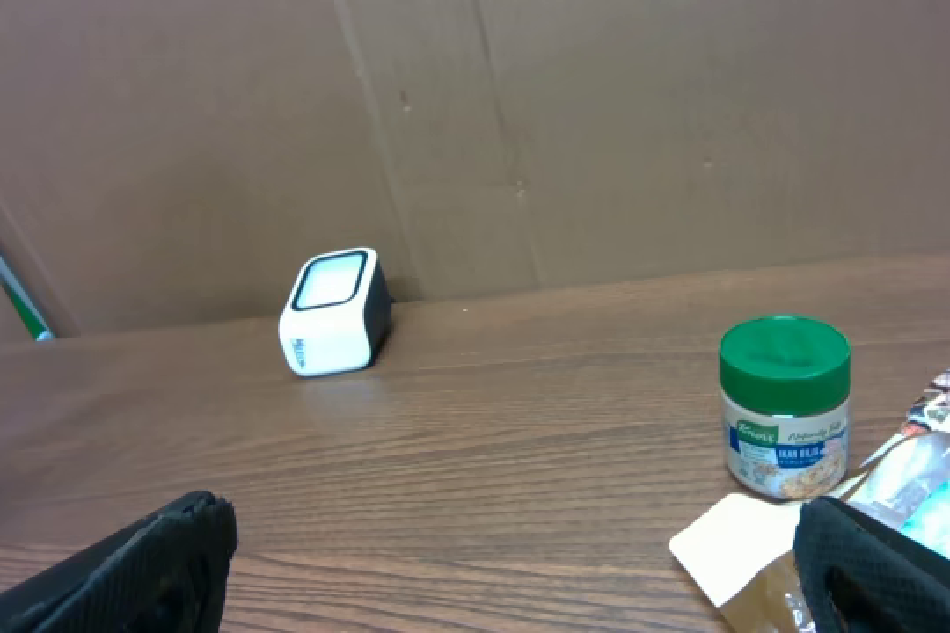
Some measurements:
The green cap — depth in centimetres?
=> 29.8 cm
Sideways, where's the green cap compared to the fingertips in centimetres?
=> 13.3 cm right
